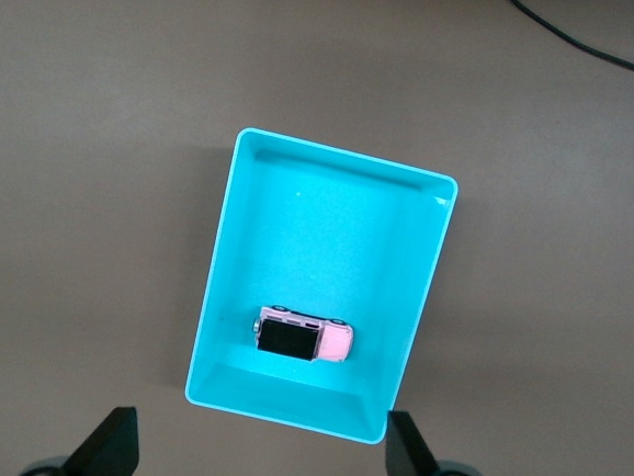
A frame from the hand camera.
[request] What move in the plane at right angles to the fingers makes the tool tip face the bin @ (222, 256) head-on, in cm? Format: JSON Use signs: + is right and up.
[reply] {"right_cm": -6.9, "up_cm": 3.1}
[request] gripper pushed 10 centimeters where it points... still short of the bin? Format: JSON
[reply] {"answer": true}
